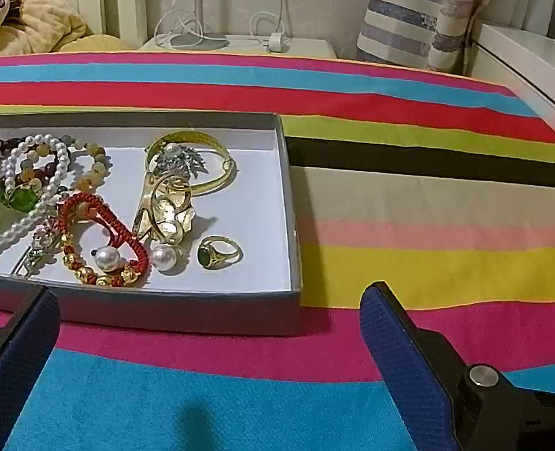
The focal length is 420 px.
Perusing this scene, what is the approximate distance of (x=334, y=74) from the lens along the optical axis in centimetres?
46.9

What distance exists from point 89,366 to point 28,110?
31.0 centimetres

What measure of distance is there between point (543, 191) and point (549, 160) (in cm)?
7.2

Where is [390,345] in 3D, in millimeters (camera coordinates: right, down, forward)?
(29, 31, 101)

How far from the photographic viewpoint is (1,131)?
0.286 meters

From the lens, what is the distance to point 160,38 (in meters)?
1.063

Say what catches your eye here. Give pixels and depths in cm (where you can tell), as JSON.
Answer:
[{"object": "red cord bracelet", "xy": [107, 218]}, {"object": "striped cloth", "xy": [446, 221], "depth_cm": 27.1}, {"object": "green-stone ring", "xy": [219, 253]}, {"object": "gold bangle", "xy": [209, 167]}, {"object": "white floor", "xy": [277, 173]}]

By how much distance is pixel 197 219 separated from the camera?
0.248 metres

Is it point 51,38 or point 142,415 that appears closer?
point 142,415

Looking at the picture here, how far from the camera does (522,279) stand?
0.758 ft

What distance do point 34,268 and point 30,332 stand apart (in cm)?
13.8

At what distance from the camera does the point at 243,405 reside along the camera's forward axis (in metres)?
0.165

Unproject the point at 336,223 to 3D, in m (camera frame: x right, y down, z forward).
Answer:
(0.037, -0.001, 0.261)

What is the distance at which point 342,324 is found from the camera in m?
0.202

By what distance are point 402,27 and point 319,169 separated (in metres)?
0.636

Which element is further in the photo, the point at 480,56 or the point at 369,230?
the point at 480,56

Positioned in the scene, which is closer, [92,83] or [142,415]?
[142,415]

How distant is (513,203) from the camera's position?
0.293m
